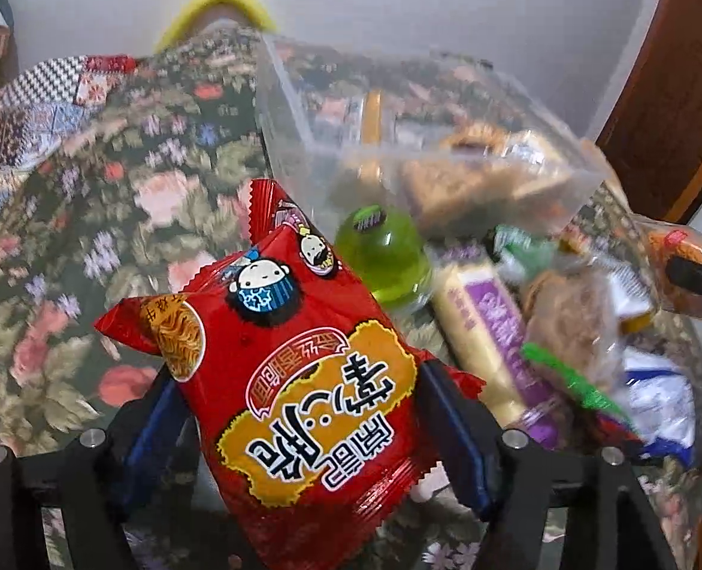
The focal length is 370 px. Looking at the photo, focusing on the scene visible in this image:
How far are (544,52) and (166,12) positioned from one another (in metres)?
1.713

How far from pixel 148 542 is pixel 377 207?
183 millimetres

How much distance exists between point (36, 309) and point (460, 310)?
0.252m

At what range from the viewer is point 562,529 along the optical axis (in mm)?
120

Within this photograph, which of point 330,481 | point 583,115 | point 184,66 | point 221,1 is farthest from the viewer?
point 583,115

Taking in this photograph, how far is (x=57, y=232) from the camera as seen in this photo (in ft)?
0.694

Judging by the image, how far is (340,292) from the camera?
0.346ft

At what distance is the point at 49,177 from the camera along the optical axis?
0.254 meters

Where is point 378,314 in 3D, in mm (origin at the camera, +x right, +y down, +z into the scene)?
(8, 9, 109)

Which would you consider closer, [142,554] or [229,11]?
[142,554]

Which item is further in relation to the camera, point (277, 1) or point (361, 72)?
point (277, 1)

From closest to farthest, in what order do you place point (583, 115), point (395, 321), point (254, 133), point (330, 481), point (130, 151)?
point (330, 481)
point (395, 321)
point (130, 151)
point (254, 133)
point (583, 115)

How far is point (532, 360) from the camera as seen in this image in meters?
0.132

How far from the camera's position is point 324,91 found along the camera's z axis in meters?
0.278

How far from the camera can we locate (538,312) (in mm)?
160

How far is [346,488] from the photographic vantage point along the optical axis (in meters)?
0.089

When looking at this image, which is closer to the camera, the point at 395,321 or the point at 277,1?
the point at 395,321

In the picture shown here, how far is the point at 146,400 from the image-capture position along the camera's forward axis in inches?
3.18

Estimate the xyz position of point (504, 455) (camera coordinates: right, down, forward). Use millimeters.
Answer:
(36, 39, 73)

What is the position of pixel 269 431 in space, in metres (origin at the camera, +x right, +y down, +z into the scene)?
(-0.020, 0.038, 0.087)

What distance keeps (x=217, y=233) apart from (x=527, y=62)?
74.29 inches

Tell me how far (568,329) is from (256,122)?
266 millimetres

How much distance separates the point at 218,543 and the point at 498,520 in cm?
10.8
